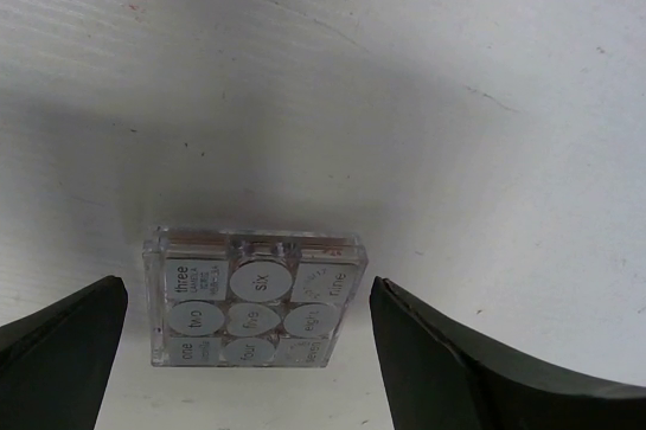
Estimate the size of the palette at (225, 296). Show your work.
Actual size: about 6.9 cm
Edge pixels: (147, 295), (351, 300)
Size in the image = sqrt((351 - 147)^2 + (300 - 295)^2) = 204 px
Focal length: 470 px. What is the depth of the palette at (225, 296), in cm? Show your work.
Depth = focal length * actual size / size in the image = 470 * 6.9 / 204 = 15.9 cm
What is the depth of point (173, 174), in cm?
13.2
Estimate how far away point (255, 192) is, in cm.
13.9
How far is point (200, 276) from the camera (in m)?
0.148
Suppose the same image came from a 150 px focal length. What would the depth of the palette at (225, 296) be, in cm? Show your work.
Depth = focal length * actual size / size in the image = 150 * 6.9 / 204 = 5.1 cm
